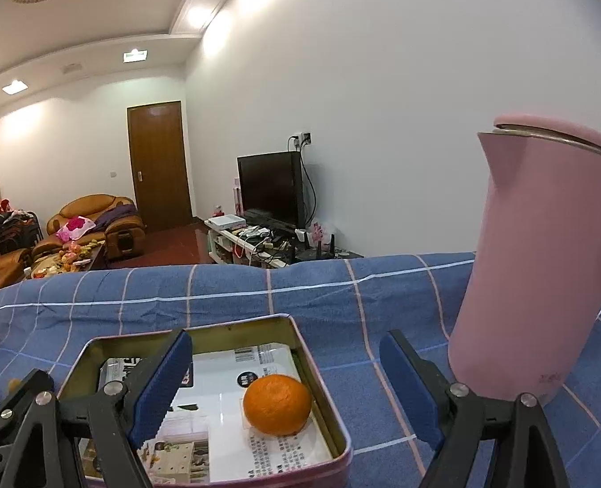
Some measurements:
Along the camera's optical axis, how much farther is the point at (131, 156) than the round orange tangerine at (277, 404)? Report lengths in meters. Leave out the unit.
3.27
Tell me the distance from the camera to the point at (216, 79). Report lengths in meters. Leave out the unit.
2.53
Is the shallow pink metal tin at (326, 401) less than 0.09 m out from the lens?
No.
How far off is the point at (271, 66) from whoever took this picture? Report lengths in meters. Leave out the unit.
1.68
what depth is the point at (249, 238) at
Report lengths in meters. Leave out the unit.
1.73
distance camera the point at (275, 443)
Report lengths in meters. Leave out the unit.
0.15
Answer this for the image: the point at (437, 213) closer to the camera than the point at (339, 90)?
Yes.
